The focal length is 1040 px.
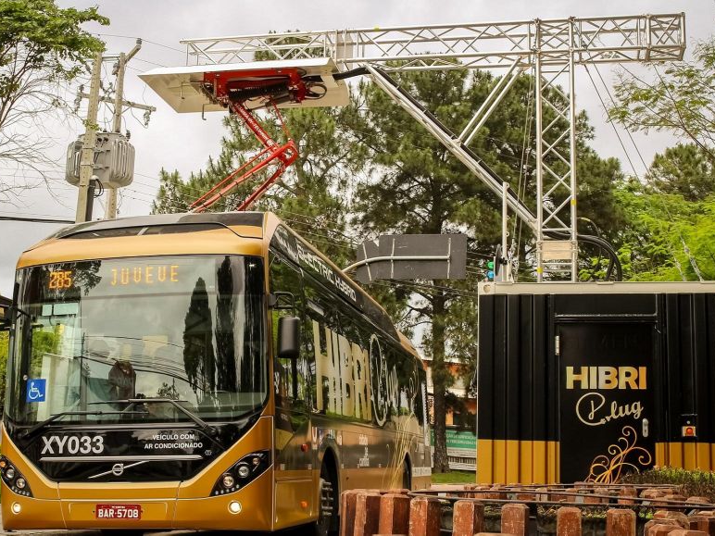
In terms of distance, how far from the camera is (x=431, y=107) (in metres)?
37.7

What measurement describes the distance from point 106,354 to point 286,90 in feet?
41.7

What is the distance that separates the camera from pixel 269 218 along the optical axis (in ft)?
34.4

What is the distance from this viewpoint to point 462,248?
2147 cm

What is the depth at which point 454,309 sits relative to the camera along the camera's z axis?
37056mm

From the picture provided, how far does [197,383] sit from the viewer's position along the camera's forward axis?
9.30 meters

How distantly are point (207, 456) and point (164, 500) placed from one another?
1.77 feet

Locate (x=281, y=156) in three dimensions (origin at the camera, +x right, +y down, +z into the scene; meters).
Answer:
(-1.87, -2.71, 25.43)

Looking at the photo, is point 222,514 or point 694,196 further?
point 694,196

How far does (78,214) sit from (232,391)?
14.7 metres

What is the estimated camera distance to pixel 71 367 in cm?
955

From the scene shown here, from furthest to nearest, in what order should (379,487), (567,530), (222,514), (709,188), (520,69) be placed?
(709,188), (520,69), (379,487), (222,514), (567,530)

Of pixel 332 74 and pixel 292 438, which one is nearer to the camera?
pixel 292 438

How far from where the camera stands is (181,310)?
31.4ft

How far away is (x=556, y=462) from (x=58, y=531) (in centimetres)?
593

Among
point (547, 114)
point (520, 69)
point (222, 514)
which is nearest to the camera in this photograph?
point (222, 514)

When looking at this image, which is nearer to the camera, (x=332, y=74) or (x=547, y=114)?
(x=332, y=74)

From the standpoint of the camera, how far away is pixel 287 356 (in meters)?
9.29

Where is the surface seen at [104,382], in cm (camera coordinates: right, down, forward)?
(-232, 105, 950)

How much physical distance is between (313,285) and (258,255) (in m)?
1.96

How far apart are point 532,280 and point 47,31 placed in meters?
23.2

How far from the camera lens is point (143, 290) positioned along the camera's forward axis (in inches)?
382

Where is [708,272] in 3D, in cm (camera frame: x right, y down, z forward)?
(742, 10, 2213)
